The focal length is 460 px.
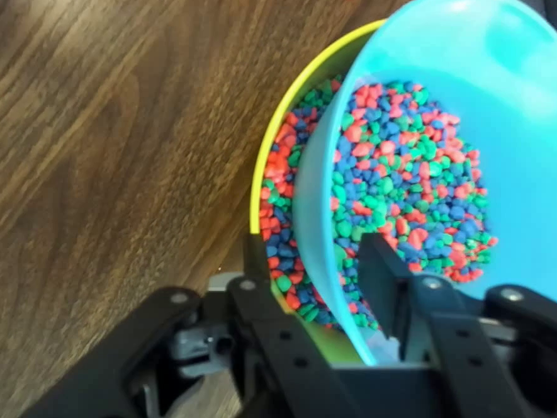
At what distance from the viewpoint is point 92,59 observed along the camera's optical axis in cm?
21.4

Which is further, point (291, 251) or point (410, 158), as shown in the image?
point (410, 158)

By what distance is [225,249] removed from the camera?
252mm

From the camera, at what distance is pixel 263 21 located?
0.250m

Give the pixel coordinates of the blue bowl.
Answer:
[537, 159]

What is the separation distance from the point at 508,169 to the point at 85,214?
218 millimetres

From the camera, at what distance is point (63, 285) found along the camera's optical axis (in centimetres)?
21.8

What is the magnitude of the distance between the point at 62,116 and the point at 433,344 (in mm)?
189

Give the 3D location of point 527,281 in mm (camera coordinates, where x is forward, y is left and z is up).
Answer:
(255, -129, -38)

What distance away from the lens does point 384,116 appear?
9.13 inches

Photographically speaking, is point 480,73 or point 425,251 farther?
point 425,251

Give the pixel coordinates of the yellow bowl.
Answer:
(256, 209)

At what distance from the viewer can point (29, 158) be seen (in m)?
0.206

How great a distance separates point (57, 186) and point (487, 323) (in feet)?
0.611

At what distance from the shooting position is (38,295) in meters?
0.213

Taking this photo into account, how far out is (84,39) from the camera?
212 millimetres

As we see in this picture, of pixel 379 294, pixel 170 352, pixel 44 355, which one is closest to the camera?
pixel 170 352

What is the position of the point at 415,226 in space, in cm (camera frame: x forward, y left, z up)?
(24.9, -7.1, -0.9)

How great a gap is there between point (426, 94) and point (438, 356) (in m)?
0.179
